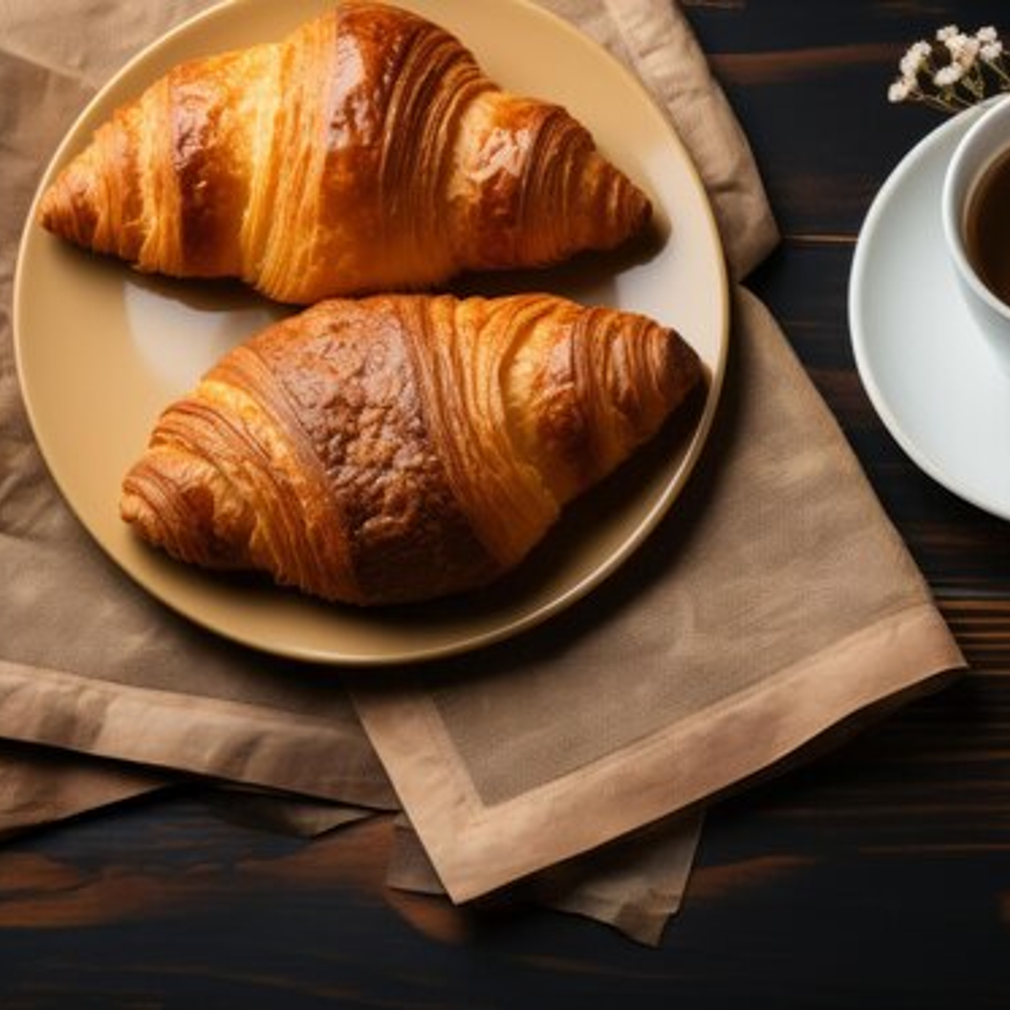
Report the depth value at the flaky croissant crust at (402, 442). around 78.2 cm
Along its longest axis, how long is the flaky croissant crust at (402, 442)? around 18.0 cm
